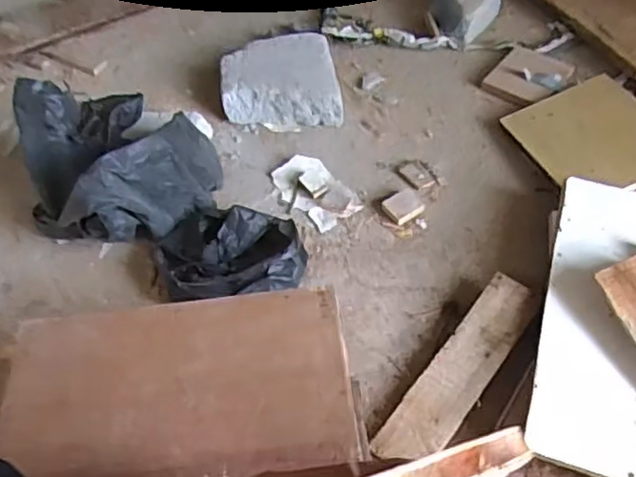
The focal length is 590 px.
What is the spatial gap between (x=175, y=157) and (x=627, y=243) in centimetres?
61.0

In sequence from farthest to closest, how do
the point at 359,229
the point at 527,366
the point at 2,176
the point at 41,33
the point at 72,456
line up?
the point at 41,33 > the point at 2,176 > the point at 359,229 > the point at 527,366 > the point at 72,456

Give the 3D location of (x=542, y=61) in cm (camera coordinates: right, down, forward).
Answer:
(40.1, -31.6, 106.7)

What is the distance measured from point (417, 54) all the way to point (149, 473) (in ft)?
2.906

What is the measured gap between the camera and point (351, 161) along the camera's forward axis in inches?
38.35

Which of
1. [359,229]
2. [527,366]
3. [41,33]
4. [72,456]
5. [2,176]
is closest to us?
[72,456]

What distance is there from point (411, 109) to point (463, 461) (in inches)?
33.73

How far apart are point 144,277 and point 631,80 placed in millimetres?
872

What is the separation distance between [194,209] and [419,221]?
0.337 m

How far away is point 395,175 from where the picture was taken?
3.140ft

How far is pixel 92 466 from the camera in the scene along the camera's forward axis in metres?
0.507

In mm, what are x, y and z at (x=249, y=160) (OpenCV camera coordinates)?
(-115, -130, 995)

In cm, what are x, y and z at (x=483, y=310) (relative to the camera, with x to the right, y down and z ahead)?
(21.7, 9.4, 77.6)

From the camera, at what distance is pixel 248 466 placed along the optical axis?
50.4 cm

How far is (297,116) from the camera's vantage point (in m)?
1.029

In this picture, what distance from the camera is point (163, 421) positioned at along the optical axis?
527 mm

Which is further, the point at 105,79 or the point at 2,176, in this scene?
the point at 105,79

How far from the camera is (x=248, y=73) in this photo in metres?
1.022

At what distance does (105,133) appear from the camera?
881 mm

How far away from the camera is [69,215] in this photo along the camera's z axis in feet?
2.663

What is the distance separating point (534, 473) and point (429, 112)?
601 millimetres

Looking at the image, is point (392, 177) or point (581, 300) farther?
point (392, 177)

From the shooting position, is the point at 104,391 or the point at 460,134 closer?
the point at 104,391
